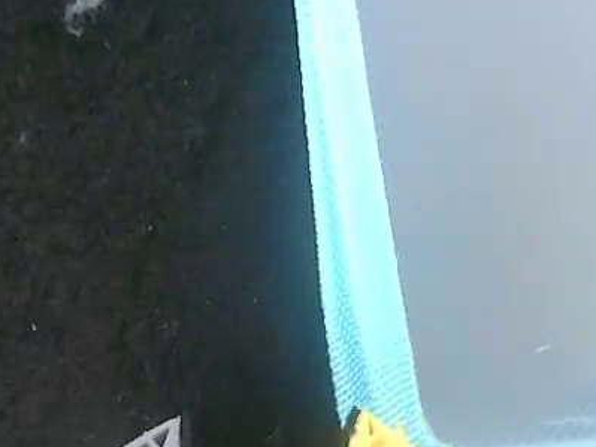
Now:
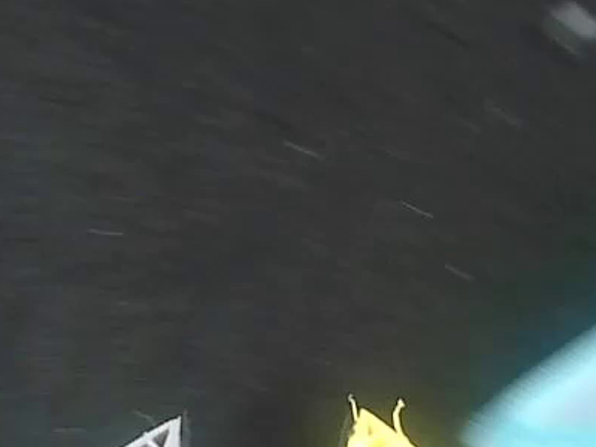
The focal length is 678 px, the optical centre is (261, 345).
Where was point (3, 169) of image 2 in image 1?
out of view
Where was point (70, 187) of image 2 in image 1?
out of view
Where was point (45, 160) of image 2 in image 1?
out of view
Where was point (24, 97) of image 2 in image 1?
out of view
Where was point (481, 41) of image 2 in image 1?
out of view
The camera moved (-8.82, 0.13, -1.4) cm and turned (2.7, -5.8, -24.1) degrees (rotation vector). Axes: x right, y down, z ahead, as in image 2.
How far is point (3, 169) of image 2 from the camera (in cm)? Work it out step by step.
Match in image 1: out of view, so can't triangulate
Depth ≈ 17.2 cm
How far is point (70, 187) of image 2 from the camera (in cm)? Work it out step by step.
Match in image 1: out of view, so can't triangulate
Depth ≈ 17.2 cm
